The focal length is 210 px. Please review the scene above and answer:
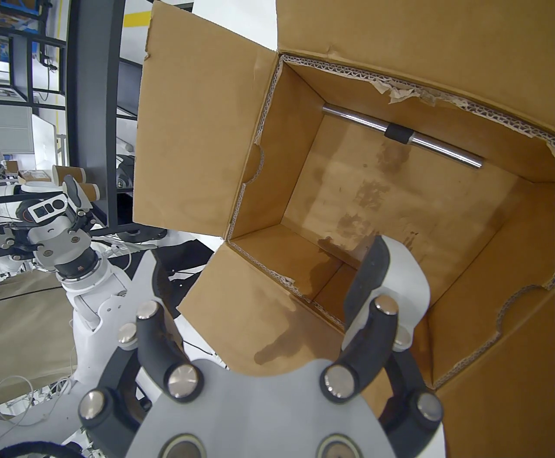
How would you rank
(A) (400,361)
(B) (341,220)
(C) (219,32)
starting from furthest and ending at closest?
1. (B) (341,220)
2. (C) (219,32)
3. (A) (400,361)

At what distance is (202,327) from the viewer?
28.5 centimetres

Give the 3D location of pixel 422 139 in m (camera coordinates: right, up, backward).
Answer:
(0.204, 0.126, -0.270)

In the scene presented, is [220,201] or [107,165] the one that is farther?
[107,165]

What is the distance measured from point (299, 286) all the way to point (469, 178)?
0.266 metres

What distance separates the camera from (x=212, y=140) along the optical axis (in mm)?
242

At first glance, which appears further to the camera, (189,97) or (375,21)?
(189,97)

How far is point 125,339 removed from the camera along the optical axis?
75 millimetres

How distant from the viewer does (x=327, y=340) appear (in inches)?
9.27

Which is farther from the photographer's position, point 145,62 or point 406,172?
point 406,172

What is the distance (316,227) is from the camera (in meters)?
0.390

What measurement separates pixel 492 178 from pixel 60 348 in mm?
985

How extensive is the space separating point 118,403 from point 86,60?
93.0 centimetres

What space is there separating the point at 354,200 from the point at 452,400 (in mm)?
264

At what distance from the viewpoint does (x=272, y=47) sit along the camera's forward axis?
0.361 meters

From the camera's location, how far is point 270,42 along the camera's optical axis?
360mm

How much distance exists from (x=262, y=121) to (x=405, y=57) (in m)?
0.147

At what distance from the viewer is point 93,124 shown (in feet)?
2.035

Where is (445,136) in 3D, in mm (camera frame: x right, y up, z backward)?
(207, 115, -234)

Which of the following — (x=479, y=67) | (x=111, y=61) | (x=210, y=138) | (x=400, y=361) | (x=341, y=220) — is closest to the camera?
(x=400, y=361)

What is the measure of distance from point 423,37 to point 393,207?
22.2cm

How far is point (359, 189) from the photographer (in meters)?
0.335

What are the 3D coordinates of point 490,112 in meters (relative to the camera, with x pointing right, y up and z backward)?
(0.162, 0.089, -0.138)
